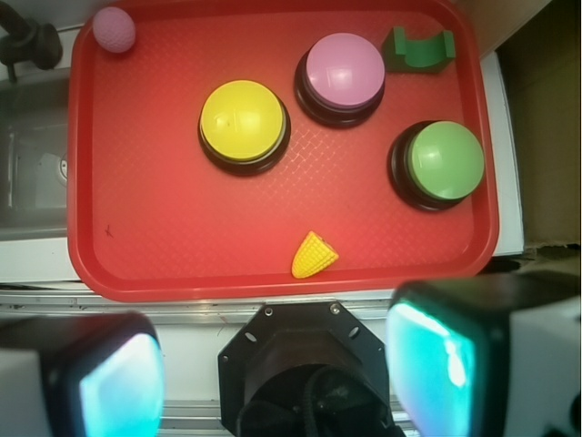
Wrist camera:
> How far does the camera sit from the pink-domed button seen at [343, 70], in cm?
26.0 cm
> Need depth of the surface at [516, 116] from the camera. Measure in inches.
11.8 in
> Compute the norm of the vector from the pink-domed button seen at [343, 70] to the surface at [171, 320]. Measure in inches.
10.9 in
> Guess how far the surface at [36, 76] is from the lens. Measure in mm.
295 mm
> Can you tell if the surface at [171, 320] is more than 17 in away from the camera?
no
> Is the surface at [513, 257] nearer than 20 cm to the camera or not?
no
